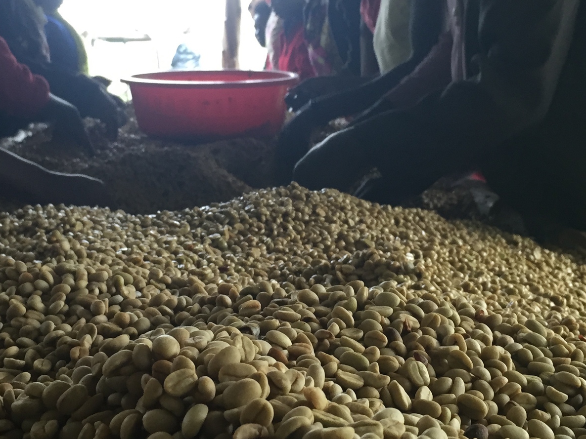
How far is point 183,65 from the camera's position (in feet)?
27.8

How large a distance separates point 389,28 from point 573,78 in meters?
1.51

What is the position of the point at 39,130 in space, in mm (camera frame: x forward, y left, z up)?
(3413, 1180, 420)

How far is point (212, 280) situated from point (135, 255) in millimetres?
218

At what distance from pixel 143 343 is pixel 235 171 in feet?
6.25

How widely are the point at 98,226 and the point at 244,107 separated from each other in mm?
1284

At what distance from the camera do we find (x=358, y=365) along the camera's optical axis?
110cm

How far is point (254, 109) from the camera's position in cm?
309

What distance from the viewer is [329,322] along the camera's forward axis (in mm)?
1213

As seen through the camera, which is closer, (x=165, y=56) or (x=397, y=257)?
(x=397, y=257)

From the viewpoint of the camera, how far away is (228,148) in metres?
2.97

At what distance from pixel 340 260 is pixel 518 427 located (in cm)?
60

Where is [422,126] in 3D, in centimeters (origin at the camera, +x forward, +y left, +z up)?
(191, -34, 24)

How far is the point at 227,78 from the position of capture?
376 centimetres

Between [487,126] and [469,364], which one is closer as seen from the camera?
[469,364]

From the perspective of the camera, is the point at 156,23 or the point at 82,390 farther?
the point at 156,23

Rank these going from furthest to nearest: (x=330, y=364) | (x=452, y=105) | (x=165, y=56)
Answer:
(x=165, y=56)
(x=452, y=105)
(x=330, y=364)

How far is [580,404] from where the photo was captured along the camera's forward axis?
114 cm

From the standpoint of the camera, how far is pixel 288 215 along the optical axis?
1.95 m

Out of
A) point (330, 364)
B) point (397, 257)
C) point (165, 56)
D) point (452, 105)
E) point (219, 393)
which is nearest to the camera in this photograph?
point (219, 393)

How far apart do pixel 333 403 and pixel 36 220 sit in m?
1.22

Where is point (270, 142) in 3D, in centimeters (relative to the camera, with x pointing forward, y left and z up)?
(311, 9, 33)

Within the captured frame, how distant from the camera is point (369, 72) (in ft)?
12.1
